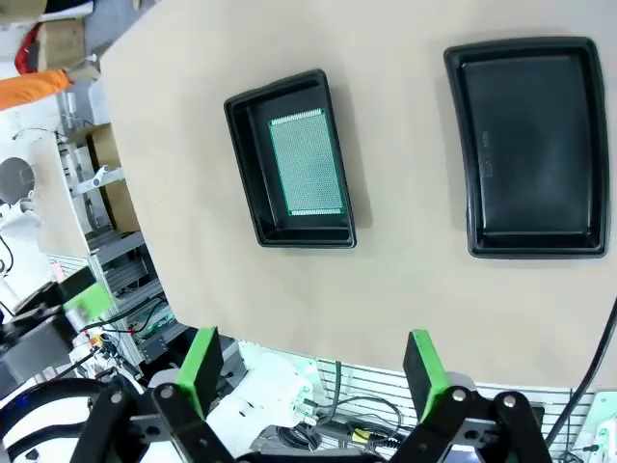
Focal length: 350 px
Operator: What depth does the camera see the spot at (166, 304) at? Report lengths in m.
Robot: 2.001 m
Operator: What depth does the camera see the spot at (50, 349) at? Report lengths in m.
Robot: 0.187 m
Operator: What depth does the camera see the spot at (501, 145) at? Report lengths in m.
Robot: 0.273 m
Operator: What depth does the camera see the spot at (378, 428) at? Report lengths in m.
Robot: 0.712 m
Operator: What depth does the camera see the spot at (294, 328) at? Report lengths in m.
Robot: 0.516 m
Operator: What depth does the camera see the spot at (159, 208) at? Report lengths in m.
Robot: 0.588 m
